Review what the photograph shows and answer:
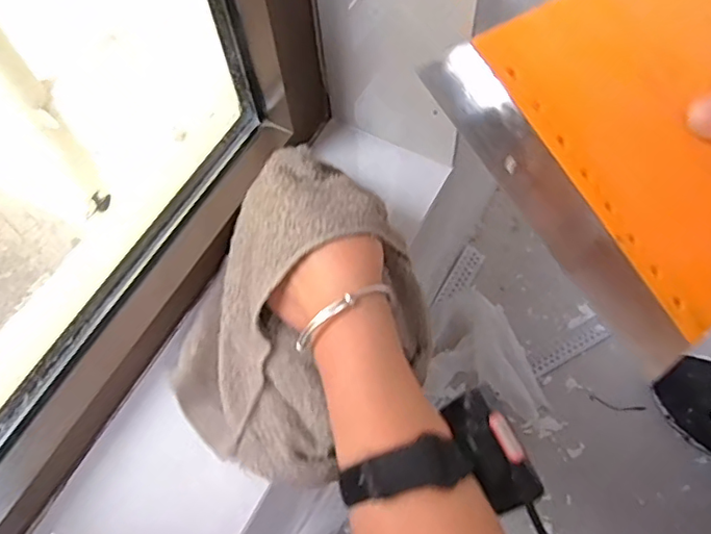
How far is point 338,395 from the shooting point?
32.6cm

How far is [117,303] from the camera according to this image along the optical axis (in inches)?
15.99

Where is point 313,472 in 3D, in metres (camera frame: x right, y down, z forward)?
(-0.026, 0.127, 0.370)

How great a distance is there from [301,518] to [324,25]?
42.8cm

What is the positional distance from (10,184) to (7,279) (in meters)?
0.260

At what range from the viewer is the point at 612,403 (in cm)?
67.9

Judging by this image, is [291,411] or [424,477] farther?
[291,411]

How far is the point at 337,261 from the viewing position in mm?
344

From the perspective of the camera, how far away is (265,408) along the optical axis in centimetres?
38.4

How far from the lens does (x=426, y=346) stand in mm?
404

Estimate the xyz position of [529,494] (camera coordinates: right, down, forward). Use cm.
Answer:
(9.8, 12.8, 33.4)

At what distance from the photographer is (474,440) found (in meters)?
0.329

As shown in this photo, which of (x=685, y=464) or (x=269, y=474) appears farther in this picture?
(x=685, y=464)

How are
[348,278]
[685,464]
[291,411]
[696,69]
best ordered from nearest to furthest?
[696,69] < [348,278] < [291,411] < [685,464]

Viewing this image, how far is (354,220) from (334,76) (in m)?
0.154

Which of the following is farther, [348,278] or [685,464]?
[685,464]

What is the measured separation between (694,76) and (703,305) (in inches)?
3.88

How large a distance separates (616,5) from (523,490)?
9.86 inches

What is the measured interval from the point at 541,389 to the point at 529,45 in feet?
1.671

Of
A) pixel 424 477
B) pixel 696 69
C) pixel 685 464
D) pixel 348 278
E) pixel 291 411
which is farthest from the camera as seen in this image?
pixel 685 464

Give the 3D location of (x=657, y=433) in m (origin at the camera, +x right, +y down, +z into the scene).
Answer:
(0.339, 0.187, 0.662)

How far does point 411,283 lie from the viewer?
16.17 inches

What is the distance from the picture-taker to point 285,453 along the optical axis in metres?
0.368
